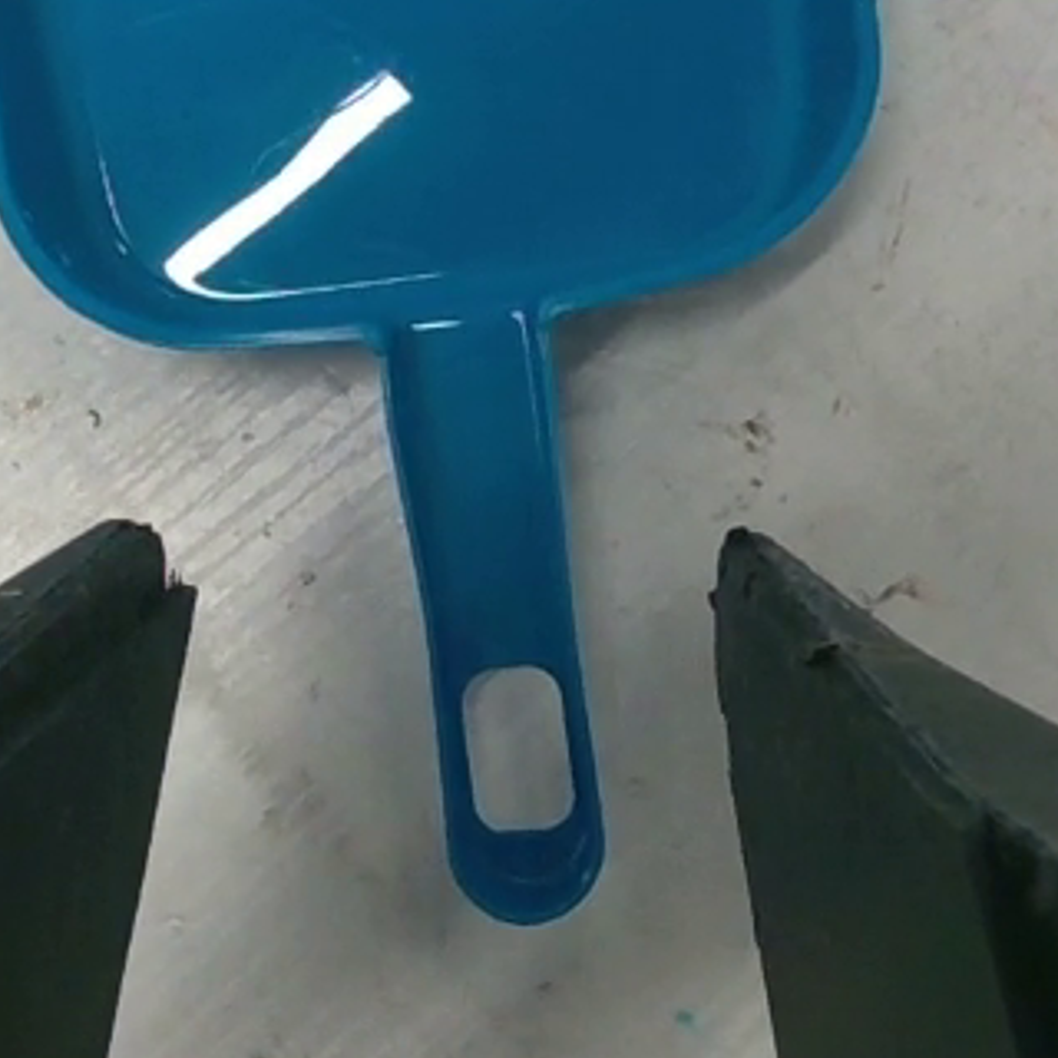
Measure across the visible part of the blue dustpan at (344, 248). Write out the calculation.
Physical span ≈ 10.4 cm
Opposite edges: (51, 284), (829, 191)
Span in pixels = √((829 − 51)² + (284 − 191)²) = 784 px
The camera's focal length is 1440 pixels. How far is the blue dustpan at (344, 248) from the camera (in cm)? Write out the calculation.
Depth = focal length × physical span ÷ span in pixels = 1440 × 10.4 ÷ 784 = 19.1 cm
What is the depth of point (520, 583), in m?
0.190
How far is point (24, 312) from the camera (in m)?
0.203
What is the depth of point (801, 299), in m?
0.200
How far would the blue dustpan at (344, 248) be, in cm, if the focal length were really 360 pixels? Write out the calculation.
Depth = focal length × physical span ÷ span in pixels = 360 × 10.4 ÷ 784 = 4.8 cm
